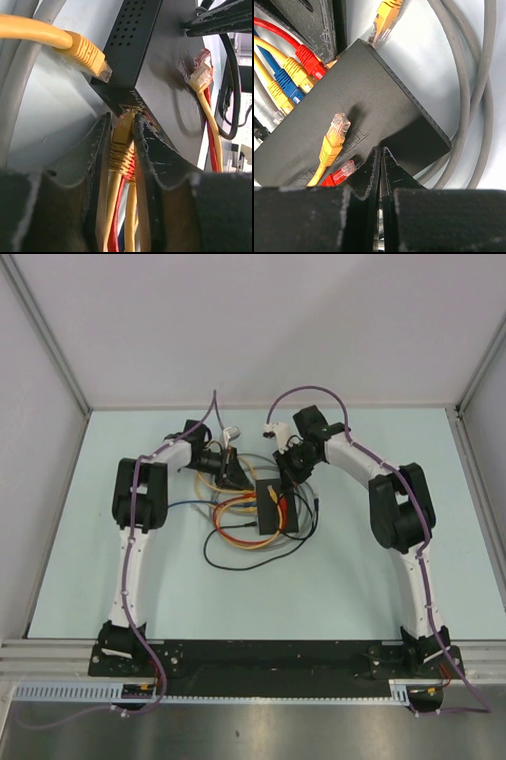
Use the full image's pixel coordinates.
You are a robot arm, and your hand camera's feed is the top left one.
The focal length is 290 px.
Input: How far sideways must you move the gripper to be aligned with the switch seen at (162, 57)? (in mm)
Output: right 30
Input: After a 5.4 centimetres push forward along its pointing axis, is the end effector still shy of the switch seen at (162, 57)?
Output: no
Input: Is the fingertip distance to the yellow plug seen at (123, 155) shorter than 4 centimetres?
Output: yes
